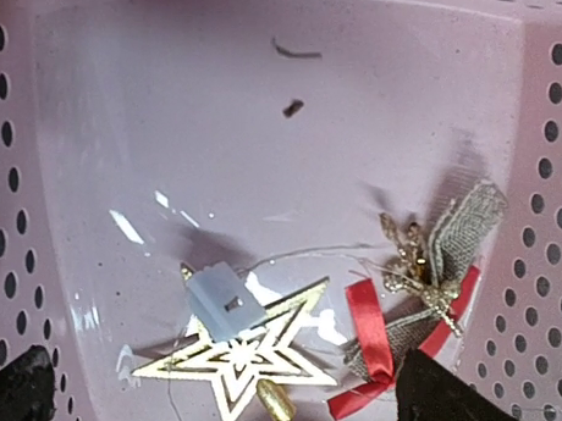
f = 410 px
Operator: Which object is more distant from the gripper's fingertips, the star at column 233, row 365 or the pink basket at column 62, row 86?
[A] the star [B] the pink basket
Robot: [B] the pink basket
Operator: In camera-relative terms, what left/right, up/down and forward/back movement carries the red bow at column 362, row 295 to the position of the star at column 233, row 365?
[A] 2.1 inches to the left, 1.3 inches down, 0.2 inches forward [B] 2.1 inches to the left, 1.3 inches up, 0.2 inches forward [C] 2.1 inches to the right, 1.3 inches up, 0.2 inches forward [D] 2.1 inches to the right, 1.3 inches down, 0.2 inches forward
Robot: [A] 2.1 inches to the left, 1.3 inches down, 0.2 inches forward
